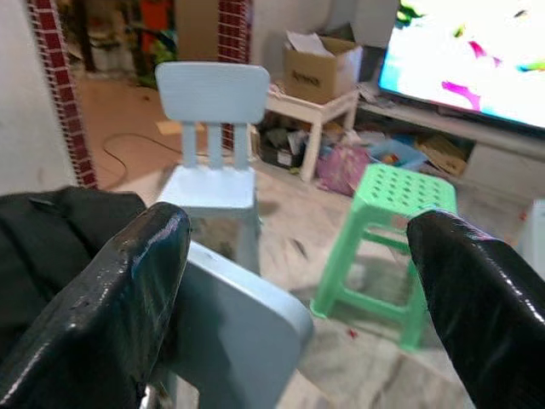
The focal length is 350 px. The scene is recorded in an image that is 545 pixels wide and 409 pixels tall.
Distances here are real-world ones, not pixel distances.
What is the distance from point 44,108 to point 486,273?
1214mm

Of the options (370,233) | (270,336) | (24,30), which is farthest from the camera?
(370,233)

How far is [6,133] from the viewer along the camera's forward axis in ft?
3.128

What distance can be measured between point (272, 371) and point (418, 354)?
0.812 meters

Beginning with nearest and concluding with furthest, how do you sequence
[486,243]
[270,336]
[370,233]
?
[486,243] < [270,336] < [370,233]

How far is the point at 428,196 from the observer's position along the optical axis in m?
0.909

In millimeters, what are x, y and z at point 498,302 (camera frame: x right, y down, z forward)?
(42, 19, 65)

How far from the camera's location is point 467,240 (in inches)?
2.99

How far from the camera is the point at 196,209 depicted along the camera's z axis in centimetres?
101.2

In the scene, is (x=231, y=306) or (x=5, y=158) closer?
(x=231, y=306)

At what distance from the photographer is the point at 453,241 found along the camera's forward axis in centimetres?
7.9

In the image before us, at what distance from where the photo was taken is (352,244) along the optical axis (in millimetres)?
919

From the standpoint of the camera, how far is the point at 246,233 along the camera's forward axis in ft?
3.478

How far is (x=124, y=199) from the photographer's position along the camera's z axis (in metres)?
0.409

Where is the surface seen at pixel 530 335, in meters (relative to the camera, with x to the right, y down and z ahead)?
(0.045, 0.023, 0.060)

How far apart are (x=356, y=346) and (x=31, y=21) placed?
1.250 meters

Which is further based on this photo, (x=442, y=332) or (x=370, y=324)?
(x=370, y=324)

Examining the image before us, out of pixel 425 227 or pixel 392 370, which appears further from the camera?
pixel 392 370

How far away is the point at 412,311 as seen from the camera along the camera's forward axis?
0.923m

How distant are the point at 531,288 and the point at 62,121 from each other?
1.232 m

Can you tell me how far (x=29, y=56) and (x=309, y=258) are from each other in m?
1.052

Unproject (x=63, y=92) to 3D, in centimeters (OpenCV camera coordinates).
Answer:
(-62.6, -32.8, 101.8)
